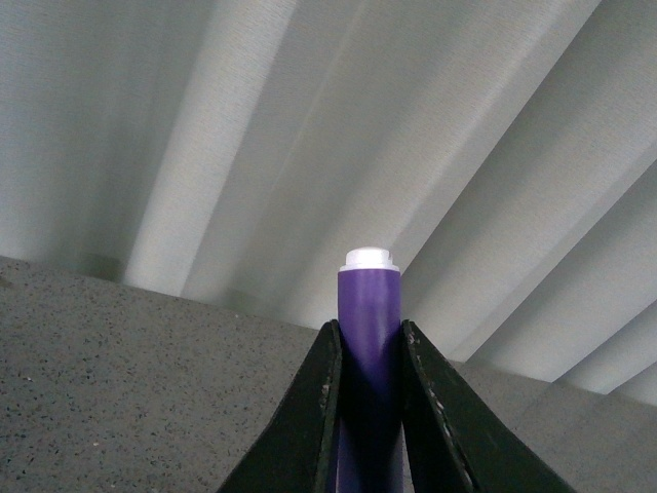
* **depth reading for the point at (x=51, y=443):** 225 mm.
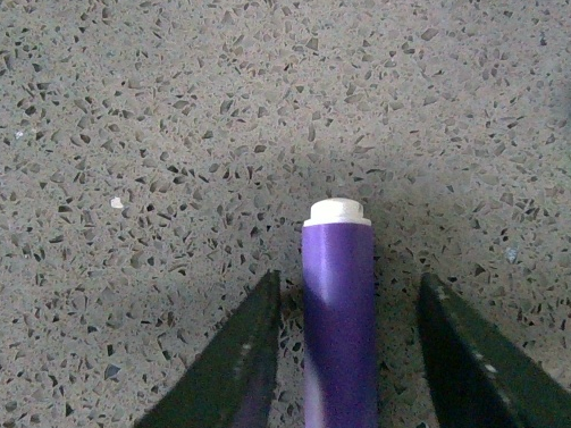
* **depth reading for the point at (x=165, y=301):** 111 mm.
